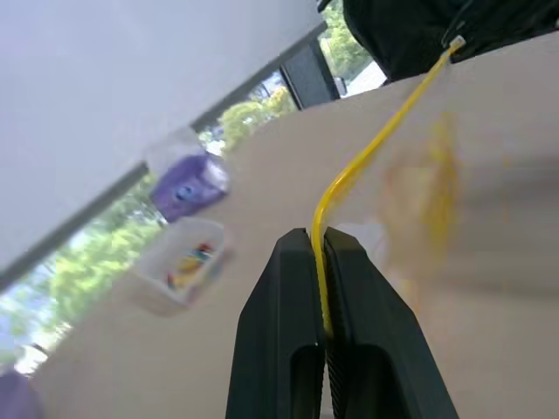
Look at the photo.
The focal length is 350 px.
Which is closer to the camera if you compare pixel (x=212, y=55) and pixel (x=383, y=295)? Format: JSON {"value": "pixel (x=383, y=295)"}
Is pixel (x=163, y=176) farther from the camera than pixel (x=151, y=60)? Format: JSON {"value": false}
Can you tell me which is farther away, pixel (x=222, y=106) or pixel (x=11, y=251)? Format: JSON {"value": "pixel (x=222, y=106)"}
